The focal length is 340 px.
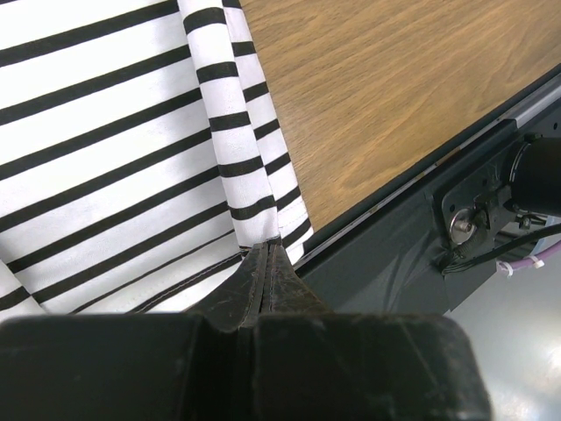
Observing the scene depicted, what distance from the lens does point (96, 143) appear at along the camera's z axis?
146 millimetres

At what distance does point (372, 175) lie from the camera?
22.9 cm

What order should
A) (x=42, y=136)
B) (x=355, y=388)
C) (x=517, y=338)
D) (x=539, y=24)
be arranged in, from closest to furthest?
1. (x=355, y=388)
2. (x=42, y=136)
3. (x=539, y=24)
4. (x=517, y=338)

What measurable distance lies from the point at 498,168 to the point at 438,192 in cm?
6.5

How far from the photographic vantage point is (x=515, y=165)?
27.6 cm

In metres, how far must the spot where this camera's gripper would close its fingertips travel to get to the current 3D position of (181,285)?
0.058

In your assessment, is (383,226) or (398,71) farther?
(383,226)

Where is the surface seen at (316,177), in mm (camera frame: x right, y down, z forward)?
(21, -23, 209)

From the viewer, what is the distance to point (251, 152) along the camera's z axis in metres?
0.144

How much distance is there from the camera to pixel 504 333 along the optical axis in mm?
363

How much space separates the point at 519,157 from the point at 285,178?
21.2cm

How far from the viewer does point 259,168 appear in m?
0.147

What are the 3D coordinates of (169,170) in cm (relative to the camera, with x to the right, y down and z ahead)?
(-5.3, -2.1, 16.1)

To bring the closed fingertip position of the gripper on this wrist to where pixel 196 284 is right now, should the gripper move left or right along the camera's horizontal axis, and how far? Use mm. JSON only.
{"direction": "left", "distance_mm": 39}

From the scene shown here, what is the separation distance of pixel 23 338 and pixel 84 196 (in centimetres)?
13.2

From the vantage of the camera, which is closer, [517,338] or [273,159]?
[273,159]

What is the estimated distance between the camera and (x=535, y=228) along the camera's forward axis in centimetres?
30.1

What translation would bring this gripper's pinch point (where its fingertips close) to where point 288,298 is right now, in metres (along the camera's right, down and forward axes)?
(0.007, 0.005, -0.063)

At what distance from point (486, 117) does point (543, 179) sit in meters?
0.064

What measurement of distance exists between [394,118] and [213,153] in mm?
127

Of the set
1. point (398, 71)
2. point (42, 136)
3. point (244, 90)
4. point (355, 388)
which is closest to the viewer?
point (355, 388)

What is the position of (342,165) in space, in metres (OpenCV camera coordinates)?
(0.037, -0.031, 0.216)

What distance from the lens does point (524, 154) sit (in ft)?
0.897

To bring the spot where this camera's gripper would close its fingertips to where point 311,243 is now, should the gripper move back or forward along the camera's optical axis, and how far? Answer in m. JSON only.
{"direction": "forward", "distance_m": 0.073}

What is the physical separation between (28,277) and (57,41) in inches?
3.85

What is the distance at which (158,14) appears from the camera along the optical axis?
5.70 inches

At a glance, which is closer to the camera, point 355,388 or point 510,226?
point 355,388
